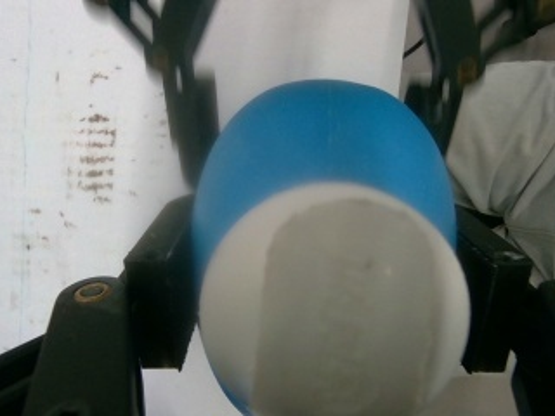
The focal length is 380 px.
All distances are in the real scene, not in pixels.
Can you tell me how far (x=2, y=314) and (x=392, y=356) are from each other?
1.212 ft

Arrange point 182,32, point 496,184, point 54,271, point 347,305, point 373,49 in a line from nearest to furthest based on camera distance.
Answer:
point 347,305 < point 182,32 < point 373,49 < point 54,271 < point 496,184

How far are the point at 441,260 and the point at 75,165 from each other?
31.6 centimetres

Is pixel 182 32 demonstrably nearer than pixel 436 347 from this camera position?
No

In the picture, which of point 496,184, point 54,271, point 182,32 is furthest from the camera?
point 496,184

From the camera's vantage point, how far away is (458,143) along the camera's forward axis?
420mm

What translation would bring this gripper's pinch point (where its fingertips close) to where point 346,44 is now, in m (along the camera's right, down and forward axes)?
(0.046, -0.136, 0.181)

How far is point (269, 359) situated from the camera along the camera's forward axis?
0.066 meters

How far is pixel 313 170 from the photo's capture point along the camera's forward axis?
71mm

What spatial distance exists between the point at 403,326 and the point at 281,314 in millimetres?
21

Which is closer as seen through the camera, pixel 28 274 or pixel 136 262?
pixel 136 262

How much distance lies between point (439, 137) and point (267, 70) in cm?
22.0

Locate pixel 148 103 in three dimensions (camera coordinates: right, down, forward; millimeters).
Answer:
(-105, -85, 303)

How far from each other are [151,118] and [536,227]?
42.6 cm

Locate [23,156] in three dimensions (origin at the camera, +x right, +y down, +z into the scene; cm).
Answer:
(-21.3, -4.3, 31.0)

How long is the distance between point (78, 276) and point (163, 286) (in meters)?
0.283

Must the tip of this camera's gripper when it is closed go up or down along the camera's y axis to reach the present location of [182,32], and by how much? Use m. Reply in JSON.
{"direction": "up", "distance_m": 0.058}

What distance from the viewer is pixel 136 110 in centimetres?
30.4

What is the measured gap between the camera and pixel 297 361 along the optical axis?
66mm

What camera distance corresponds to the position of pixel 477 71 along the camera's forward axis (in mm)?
108

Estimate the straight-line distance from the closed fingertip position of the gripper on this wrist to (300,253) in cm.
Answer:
4.9

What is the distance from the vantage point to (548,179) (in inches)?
16.30

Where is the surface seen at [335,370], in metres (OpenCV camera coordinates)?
(0.010, 0.028, 0.066)

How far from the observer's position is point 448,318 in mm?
66

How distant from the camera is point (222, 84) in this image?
30.0 centimetres

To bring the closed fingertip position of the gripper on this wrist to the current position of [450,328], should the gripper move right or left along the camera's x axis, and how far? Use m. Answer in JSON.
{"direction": "right", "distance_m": 0.023}

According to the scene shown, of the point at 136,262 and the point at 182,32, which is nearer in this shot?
the point at 136,262
